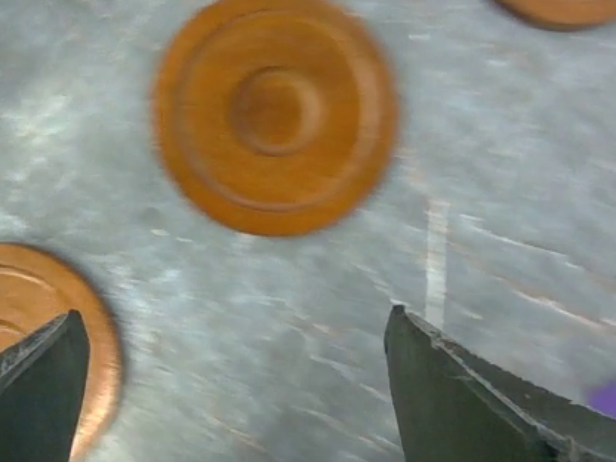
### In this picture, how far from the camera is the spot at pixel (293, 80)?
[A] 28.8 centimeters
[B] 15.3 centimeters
A

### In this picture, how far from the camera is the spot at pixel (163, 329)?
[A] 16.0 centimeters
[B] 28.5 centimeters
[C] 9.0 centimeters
B

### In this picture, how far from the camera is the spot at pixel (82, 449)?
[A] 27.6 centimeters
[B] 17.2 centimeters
A

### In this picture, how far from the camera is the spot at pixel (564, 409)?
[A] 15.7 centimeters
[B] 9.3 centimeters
B

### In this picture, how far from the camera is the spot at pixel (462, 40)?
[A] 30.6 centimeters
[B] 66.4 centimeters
A

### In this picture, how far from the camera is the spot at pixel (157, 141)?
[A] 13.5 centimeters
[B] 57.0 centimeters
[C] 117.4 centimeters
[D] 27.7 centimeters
D

